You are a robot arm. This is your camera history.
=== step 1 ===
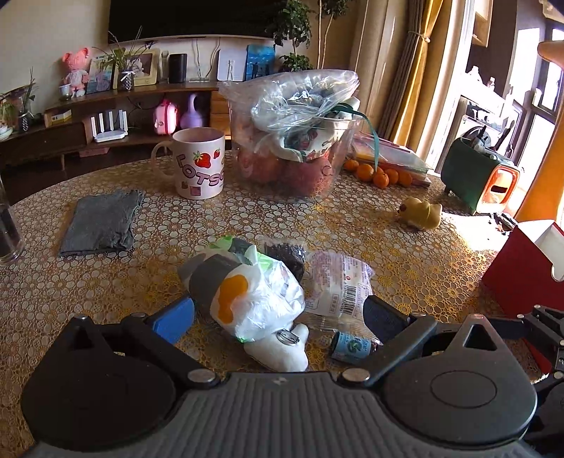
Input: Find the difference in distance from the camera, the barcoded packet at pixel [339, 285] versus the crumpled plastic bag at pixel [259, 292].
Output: About 4.5 cm
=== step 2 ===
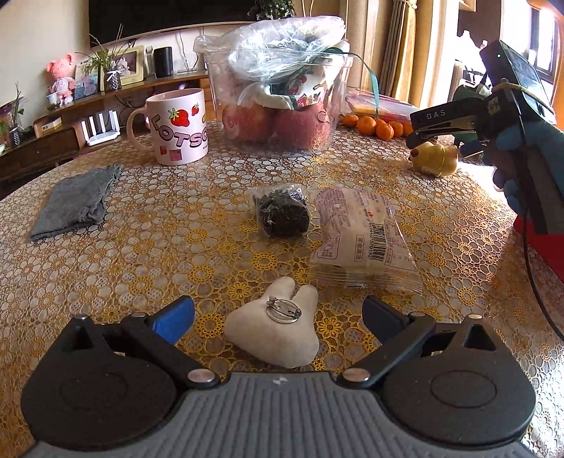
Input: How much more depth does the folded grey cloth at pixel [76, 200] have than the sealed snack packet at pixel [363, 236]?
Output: About 8.2 cm
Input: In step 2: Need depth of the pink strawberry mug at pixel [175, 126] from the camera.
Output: About 29.6 cm
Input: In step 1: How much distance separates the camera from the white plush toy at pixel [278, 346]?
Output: About 19.3 cm
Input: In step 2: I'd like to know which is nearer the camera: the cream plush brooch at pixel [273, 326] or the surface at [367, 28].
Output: The cream plush brooch at pixel [273, 326]
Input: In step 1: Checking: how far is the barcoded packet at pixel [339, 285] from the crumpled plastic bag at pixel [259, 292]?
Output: About 8.2 cm
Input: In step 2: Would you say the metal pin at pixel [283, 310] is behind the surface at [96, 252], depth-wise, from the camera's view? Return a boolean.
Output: False
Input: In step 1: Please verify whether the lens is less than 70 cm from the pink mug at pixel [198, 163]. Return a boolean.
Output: True
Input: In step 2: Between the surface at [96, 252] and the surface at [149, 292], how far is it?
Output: About 8.3 cm
